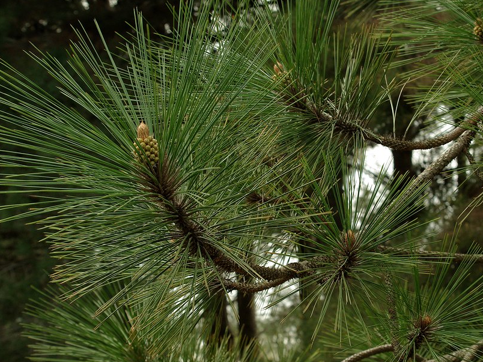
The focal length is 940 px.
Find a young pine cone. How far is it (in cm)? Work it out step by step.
Location: (146, 146)
Edges: (141, 121), (151, 165)
Size in the image = sqrt((151 - 141)^2 + (165 - 121)^2) = 45 px
True size ≈ 4.6 cm
Depth = focal length * true size / size in the image = 940 * 4.6 / 45 = 96.1 cm
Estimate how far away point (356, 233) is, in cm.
118.1
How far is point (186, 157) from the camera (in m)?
1.004
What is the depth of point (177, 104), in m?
0.986
